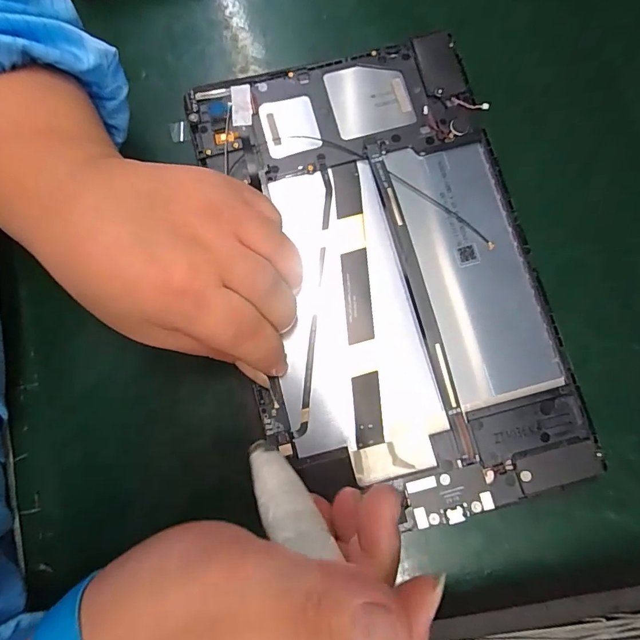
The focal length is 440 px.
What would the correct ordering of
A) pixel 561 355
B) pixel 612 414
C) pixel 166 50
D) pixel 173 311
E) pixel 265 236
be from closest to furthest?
pixel 173 311
pixel 265 236
pixel 561 355
pixel 612 414
pixel 166 50

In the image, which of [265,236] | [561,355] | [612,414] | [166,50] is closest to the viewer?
[265,236]

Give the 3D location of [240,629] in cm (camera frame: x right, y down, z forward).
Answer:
(-2.1, 8.2, 11.6)

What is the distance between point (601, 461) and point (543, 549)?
0.189 ft

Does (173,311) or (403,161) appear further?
(403,161)

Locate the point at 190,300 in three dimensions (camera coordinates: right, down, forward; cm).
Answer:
(-4.7, -0.7, 16.0)

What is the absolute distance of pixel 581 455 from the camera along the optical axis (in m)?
0.20

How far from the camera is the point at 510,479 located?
19.9 centimetres

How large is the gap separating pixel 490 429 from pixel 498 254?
85mm

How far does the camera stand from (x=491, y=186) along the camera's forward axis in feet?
0.73

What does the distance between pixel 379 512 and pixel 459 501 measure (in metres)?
0.07

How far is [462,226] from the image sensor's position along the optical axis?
0.22m

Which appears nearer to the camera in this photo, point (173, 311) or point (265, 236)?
point (173, 311)

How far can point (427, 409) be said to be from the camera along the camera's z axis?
20.7 centimetres

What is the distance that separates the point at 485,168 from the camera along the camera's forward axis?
22.4 centimetres

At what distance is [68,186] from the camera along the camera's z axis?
164 millimetres

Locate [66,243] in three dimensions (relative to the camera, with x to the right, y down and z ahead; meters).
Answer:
(-0.096, -0.029, 0.165)

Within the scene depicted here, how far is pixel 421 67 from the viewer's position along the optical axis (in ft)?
0.75

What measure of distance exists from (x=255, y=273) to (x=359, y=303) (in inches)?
2.37

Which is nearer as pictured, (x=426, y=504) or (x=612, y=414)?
(x=426, y=504)

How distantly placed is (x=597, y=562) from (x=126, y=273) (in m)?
0.26

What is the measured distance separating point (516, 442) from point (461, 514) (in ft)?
0.14

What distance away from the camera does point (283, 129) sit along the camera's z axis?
0.23 metres
